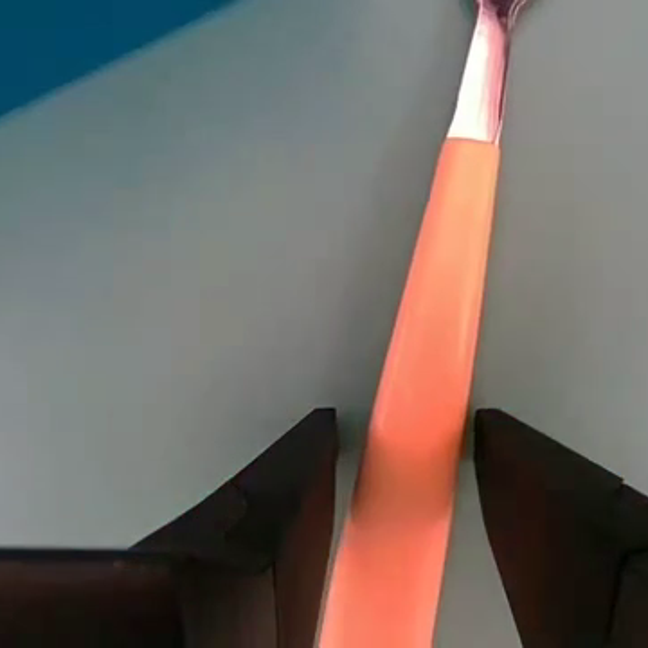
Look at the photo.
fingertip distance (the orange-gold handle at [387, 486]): 0.5 inches
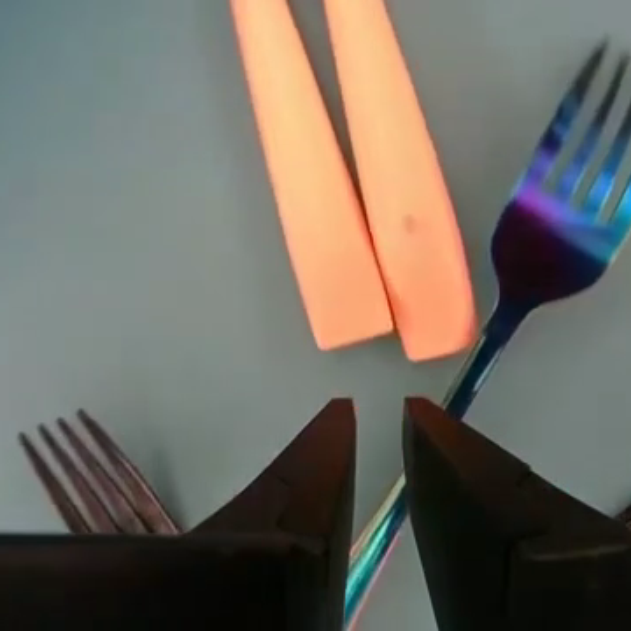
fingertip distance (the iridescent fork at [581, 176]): 2.9 inches
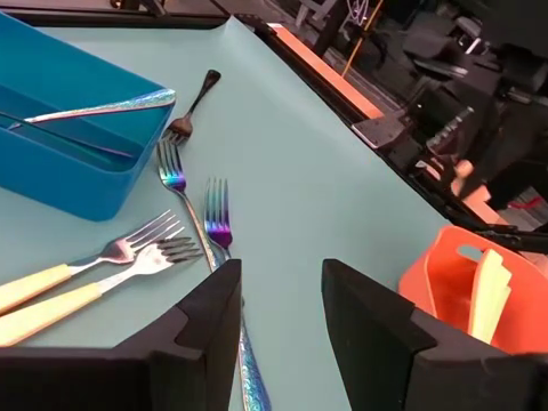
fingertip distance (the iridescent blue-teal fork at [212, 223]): 9.1 inches
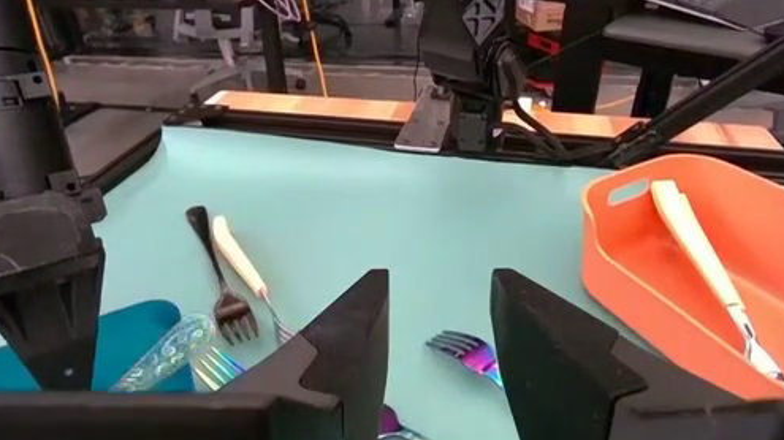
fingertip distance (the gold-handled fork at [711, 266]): 12.6 inches
